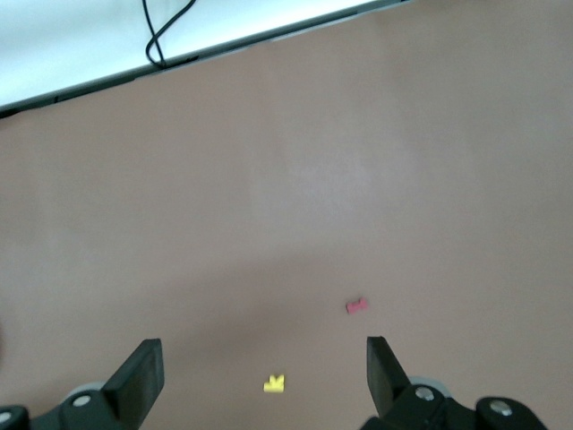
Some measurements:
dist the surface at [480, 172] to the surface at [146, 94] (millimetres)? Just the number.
583

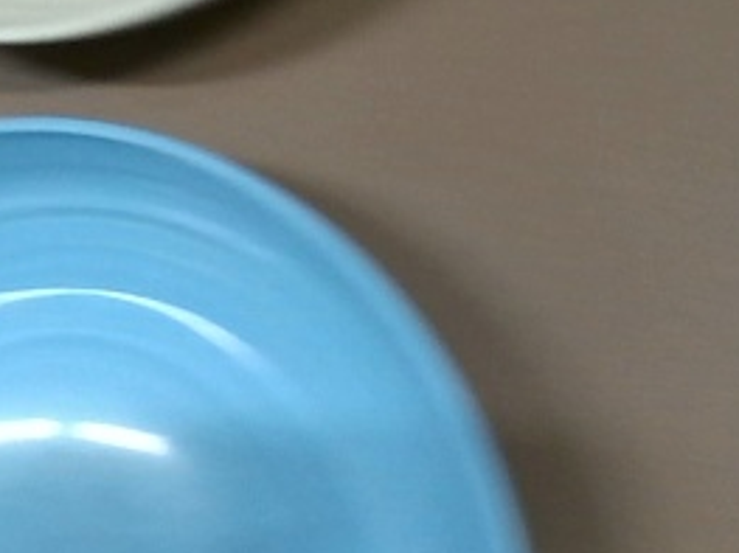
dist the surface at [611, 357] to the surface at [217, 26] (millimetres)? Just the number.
106

